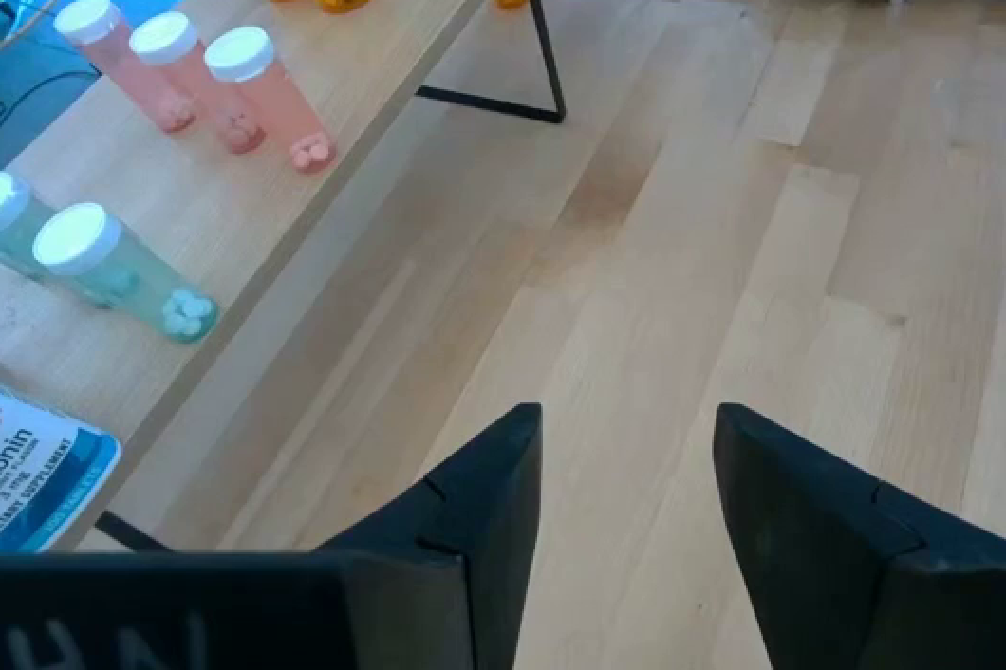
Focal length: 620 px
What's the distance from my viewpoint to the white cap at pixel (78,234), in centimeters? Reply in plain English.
Relative to the camera, the white cap at pixel (78,234) sits at a depth of 20.8cm.
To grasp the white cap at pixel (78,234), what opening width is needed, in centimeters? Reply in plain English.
The real-world width of the white cap at pixel (78,234) is close to 2.6cm.
